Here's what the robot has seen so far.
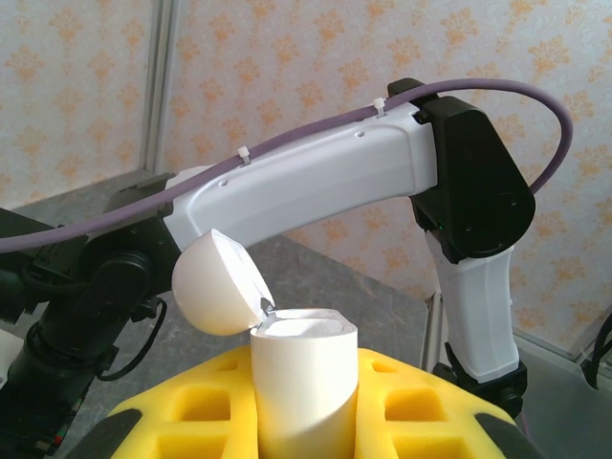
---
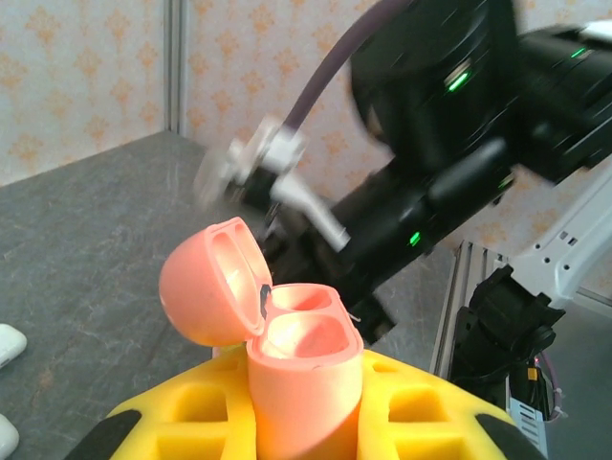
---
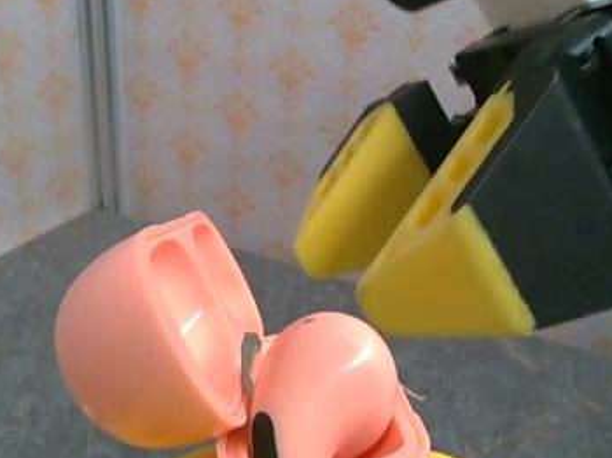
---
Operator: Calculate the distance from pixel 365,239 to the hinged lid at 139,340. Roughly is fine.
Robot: The hinged lid at 139,340 lies at a distance from pixel 365,239 of about 18 cm.
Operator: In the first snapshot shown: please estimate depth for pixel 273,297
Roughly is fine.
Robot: Measured from the camera, pixel 273,297 is 62 cm away.
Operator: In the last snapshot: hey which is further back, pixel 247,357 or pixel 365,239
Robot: Between pixel 365,239 and pixel 247,357, the one that lies farther from the camera is pixel 365,239.
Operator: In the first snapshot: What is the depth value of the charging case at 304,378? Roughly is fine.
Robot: The estimated depth of the charging case at 304,378 from the camera is 6 cm.
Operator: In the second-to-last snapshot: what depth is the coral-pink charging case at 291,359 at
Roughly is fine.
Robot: Measured from the camera, the coral-pink charging case at 291,359 is 6 cm away.
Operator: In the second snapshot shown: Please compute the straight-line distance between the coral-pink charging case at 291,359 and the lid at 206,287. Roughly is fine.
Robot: The Euclidean distance from the coral-pink charging case at 291,359 to the lid at 206,287 measures 2 cm.
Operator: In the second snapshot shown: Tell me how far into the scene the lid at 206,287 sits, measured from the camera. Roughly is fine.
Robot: The camera sees the lid at 206,287 at a depth of 6 cm.
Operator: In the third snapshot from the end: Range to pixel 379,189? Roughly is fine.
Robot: The distance from the camera to pixel 379,189 is 25 cm.
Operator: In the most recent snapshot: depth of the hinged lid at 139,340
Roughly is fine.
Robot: The z-distance from the camera to the hinged lid at 139,340 is 6 cm.
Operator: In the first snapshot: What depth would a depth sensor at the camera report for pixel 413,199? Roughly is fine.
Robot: The distance between the lens and pixel 413,199 is 32 cm.
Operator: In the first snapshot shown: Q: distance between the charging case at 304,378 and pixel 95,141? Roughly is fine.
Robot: The segment joining the charging case at 304,378 and pixel 95,141 has a length of 83 cm.
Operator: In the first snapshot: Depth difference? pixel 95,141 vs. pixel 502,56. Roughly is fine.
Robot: From the camera, pixel 95,141 is more distant than pixel 502,56 by 16 cm.
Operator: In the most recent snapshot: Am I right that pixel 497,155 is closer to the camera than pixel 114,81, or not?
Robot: Yep.
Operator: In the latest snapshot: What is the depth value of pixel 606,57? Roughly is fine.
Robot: From the lens, pixel 606,57 is about 16 cm away.
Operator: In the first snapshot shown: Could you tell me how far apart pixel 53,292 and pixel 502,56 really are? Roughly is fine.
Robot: Between pixel 53,292 and pixel 502,56, the distance is 68 cm.
